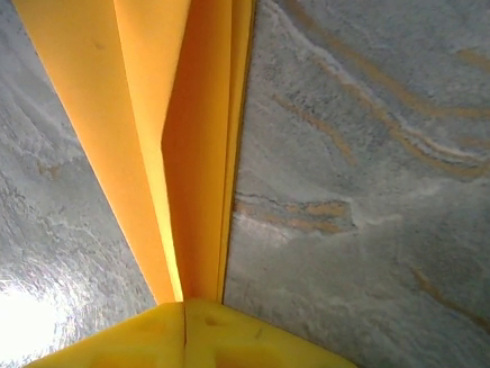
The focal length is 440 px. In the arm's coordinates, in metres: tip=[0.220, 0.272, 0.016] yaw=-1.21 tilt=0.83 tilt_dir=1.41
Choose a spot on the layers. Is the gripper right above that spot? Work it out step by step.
Layers: pixel (182, 113)
Going straight down, the gripper lands at: (197, 317)
Error right in the image: about 0.000 m
Error up in the image: about 0.045 m
Image right, in the arm's axes = (cos(yaw), sin(yaw)) = (cos(-1.21), sin(-1.21)) = (0.353, -0.936)
Image up, in the arm's axes = (-sin(yaw), cos(yaw)) = (0.936, 0.353)
Move = error right * image right + error up * image up = 0.000 * (0.353, -0.936) + 0.045 * (0.936, 0.353) = (0.042, 0.016) m
Goal = tip + move = (0.220, 0.272) + (0.042, 0.016) = (0.262, 0.288) m
Distance to move = sqrt(0.042^2 + 0.016^2) = 0.045 m
Lined up (within 0.02 m)? 0.045 >= 0.02, so no
